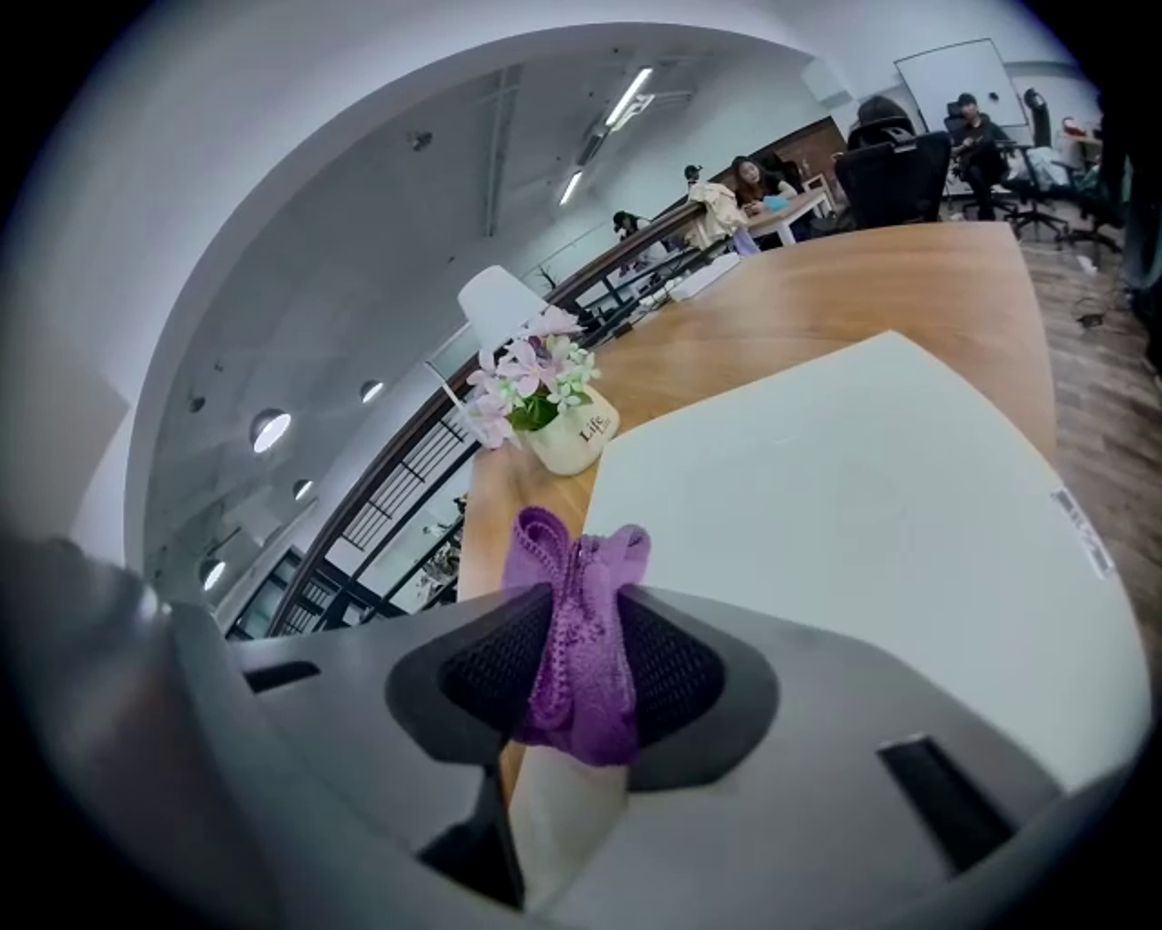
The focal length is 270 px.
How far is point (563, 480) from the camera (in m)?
0.38
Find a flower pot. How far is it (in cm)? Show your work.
Position in the image: (571, 444)
Edges: (540, 459), (613, 409)
Size in pixels = √((613 − 540)² + (459 − 409)²) = 88 px
True size ≈ 12.2 cm
Depth = focal length × true size ÷ size in pixels = 270 × 12.2 ÷ 88 = 37.4 cm
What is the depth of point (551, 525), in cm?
12.5
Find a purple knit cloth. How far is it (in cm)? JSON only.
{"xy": [583, 702], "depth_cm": 8.5}
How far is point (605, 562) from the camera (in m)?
0.11
